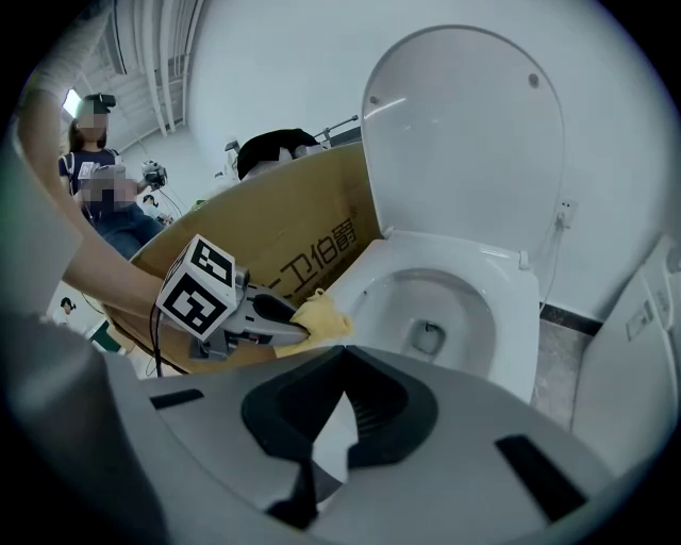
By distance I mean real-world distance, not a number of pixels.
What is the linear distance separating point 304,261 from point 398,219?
243 millimetres

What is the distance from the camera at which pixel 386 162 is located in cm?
28.8

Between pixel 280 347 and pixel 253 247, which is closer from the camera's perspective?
pixel 280 347

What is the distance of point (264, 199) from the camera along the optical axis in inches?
10.73

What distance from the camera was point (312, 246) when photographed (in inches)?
15.28

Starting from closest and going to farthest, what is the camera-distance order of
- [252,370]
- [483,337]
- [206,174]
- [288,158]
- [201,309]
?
[252,370], [201,309], [483,337], [288,158], [206,174]

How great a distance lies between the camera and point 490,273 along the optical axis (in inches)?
8.62

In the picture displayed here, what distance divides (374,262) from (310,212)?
18.6cm

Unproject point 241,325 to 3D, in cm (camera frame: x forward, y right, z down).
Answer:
(15.4, -11.3, 6.3)

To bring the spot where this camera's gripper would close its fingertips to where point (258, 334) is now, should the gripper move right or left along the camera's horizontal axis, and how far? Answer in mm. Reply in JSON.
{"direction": "left", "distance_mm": 96}

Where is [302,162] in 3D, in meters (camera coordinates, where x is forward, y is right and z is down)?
(0.303, -0.089, -0.227)

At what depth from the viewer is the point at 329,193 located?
15.01 inches

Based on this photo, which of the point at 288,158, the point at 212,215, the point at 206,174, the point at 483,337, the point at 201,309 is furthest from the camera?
the point at 206,174

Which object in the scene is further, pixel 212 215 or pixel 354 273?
pixel 354 273

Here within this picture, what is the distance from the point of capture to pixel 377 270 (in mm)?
325

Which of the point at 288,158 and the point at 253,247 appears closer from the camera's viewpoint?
the point at 253,247

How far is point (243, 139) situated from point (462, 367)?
178.1 cm

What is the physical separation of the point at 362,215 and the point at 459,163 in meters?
0.32

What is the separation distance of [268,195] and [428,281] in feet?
1.31

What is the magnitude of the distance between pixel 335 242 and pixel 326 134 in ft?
1.36

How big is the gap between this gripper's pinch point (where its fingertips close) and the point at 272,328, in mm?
116

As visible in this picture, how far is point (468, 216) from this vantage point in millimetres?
246

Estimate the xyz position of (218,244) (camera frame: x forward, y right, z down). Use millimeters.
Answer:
(235, -216, -41)

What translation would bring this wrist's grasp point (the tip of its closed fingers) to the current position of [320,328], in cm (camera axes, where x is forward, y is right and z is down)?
(11.6, -2.7, 3.4)

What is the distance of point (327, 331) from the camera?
0.23 meters

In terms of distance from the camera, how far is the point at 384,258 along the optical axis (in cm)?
34.1

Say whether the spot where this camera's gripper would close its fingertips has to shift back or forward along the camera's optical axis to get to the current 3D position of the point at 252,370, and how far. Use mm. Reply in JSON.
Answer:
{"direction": "back", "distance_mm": 43}
